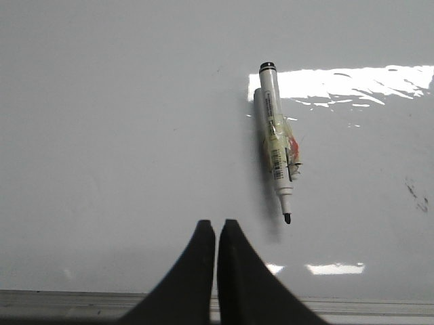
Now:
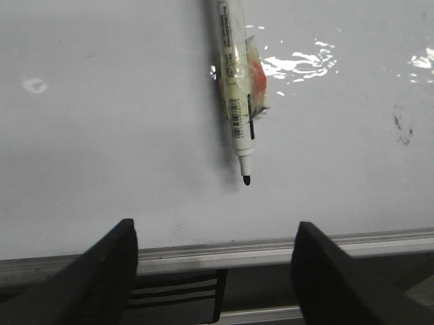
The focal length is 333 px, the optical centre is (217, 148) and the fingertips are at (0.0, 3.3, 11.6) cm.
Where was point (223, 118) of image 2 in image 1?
[267, 174]
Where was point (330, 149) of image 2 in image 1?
[357, 209]
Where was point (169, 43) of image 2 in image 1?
[229, 123]
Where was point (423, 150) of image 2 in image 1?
out of view
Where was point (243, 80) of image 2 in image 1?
[282, 137]
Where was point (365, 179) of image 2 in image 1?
[395, 240]
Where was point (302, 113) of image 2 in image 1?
[329, 178]
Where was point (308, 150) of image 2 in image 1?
[339, 209]
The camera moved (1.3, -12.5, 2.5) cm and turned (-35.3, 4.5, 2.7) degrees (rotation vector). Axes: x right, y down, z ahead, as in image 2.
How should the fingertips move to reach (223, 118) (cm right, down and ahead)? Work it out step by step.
Match in image 1: (267, 174)
Lens distortion: small
With the camera's turn undone = (267, 174) rotated by (35.3, -4.5, -2.7) degrees = (241, -52)
Shift in y = -52 − 118 = -170 px
Pixels from centre = -52 − 148 = -200 px
Depth = (focal length × move down − pixels from centre × move ahead) ÷ shift = (333 × (-12.5) − (-200) × 2.5) ÷ (-170) = (-4162.5 − (-500)) ÷ (-170) = -3662.5 ÷ (-170) = 21.5 cm
Right of the camera = (x − centre x) × depth ÷ focal length = (223 − 217) × 21.5 ÷ 333 = 0.4 cm
Down from the camera = (y − centre y) × depth ÷ focal length = (118 − 148) × 21.5 ÷ 333 = -1.9 cm
From the fingertips = (right, down, depth) − fingertips = (0.4, -1.9, 21.5) − (0.0, 3.3, 11.6) = (0.4, -5.2, 9.9) cm
Would closing now pinch that exact spot? no
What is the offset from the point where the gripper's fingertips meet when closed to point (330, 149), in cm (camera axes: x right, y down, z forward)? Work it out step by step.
Match in image 1: (357, 209)
Lens distortion: small
With the camera's turn undone = (357, 209) rotated by (35.3, -4.5, -2.7) degrees = (335, -12)
Shift in y = -12 − 149 = -161 px
Pixels from centre = -12 − 148 = -160 px
Depth = (focal length × move down − pixels from centre × move ahead) ÷ shift = (333 × (-12.5) − (-160) × 2.5) ÷ (-161) = (-4162.5 − (-400)) ÷ (-161) = -3762.5 ÷ (-161) = 23.4 cm
Right of the camera = (x − centre x) × depth ÷ focal length = (330 − 217) × 23.4 ÷ 333 = 7.9 cm
Down from the camera = (y − centre y) × depth ÷ focal length = (149 − 148) × 23.4 ÷ 333 = 0.1 cm
From the fingertips = (right, down, depth) − fingertips = (7.9, 0.1, 23.4) − (0.0, 3.3, 11.6) = (7.9, -3.2, 11.8) cm
Would closing now pinch that exact spot? no
